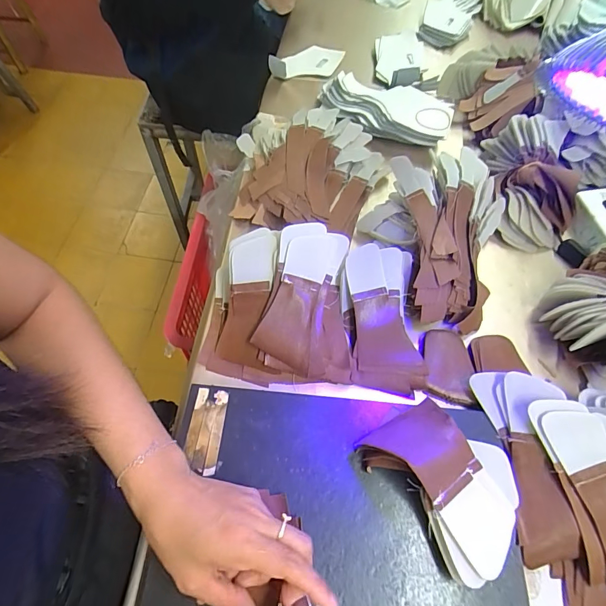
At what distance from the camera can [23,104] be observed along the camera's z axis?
5.364 ft

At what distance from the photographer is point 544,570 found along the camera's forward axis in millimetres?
341

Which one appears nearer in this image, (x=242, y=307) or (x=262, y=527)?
(x=262, y=527)

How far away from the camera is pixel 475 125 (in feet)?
2.02

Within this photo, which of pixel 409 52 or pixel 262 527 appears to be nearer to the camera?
pixel 262 527

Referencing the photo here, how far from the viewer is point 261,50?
84.5 centimetres

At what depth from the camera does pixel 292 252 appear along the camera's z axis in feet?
1.36

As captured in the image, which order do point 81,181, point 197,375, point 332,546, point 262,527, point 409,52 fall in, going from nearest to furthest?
point 262,527
point 332,546
point 197,375
point 409,52
point 81,181

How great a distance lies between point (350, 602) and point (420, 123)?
599 millimetres

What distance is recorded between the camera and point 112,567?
1.131 feet

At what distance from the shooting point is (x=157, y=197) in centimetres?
141.9

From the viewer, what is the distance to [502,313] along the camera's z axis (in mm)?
475

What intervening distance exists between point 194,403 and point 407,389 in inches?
8.58

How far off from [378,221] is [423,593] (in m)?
0.39

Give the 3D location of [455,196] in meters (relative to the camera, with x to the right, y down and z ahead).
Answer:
(0.186, -0.130, 0.477)

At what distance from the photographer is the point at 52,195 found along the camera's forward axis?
148.0 cm

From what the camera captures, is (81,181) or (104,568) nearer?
(104,568)

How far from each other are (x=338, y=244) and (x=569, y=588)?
380 mm

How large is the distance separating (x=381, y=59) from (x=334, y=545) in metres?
0.77

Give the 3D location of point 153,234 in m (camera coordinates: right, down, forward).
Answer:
(-0.527, -0.242, 1.376)

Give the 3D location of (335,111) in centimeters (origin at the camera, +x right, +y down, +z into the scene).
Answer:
(5.1, -29.8, 60.6)

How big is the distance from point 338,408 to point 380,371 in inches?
2.45

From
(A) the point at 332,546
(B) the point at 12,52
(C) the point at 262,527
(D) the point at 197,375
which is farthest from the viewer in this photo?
(B) the point at 12,52
